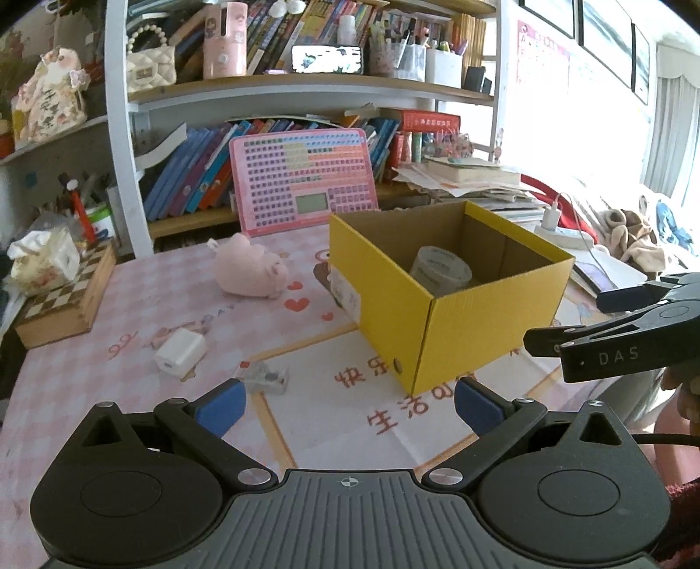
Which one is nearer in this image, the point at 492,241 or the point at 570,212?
the point at 492,241

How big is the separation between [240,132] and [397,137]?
406 mm

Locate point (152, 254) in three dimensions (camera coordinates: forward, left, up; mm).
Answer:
(589, 417, 101)

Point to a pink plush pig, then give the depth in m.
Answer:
(251, 271), 0.432 m

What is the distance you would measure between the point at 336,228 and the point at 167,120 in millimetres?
658

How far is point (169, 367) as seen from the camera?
321 millimetres

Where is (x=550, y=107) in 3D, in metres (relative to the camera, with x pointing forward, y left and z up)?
(1.206, -1.004, 0.983)

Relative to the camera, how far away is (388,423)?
292 millimetres

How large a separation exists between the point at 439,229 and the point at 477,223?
0.207 ft

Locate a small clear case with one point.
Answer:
[267, 377]

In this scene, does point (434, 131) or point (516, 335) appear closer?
point (516, 335)

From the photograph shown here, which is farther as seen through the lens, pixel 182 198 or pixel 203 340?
pixel 182 198

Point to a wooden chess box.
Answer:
[65,306]

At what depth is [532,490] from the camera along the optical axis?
0.163 ft

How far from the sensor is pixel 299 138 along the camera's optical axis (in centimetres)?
65.0

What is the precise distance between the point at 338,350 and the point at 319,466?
14.9cm

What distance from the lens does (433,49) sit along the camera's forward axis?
604mm

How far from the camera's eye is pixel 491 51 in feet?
2.33

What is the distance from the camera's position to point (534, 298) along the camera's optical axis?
0.33 metres

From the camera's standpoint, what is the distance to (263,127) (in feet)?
2.09

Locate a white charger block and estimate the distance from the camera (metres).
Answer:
(180,352), 0.323 metres
